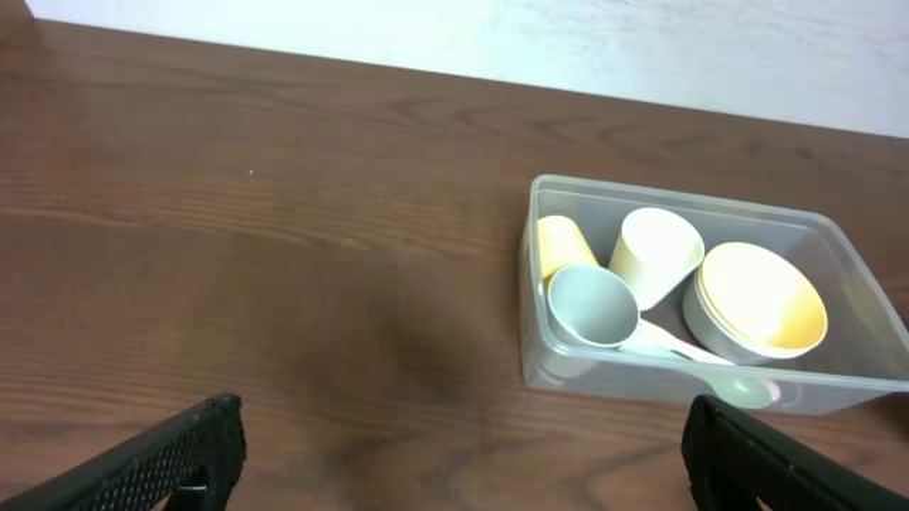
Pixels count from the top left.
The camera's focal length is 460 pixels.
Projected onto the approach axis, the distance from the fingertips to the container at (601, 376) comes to 0.213 m.
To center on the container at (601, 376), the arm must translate right.
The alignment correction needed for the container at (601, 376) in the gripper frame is 0.113 m to the right and 0.172 m down.
